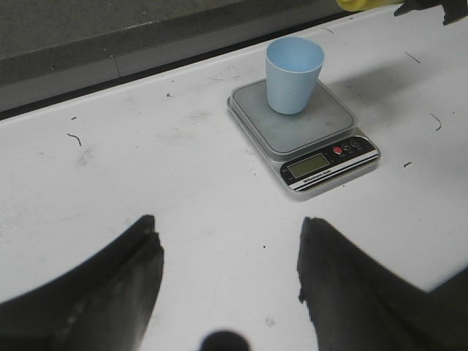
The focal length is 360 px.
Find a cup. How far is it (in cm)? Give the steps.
Pixel: (295, 58)
Endpoints: (276, 111), (301, 38)
Size in the image = sqrt((301 - 276)^2 + (111 - 38)^2) = 77 px
Physical size ≈ 10.1 cm
Distance = focal length * physical size / size in the image = 360 * 10.1 / 77 = 47.2 cm
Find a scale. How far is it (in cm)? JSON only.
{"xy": [316, 149], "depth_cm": 48.1}
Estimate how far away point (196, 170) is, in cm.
48.6
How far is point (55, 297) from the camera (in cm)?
6.9
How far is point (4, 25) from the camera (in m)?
0.53
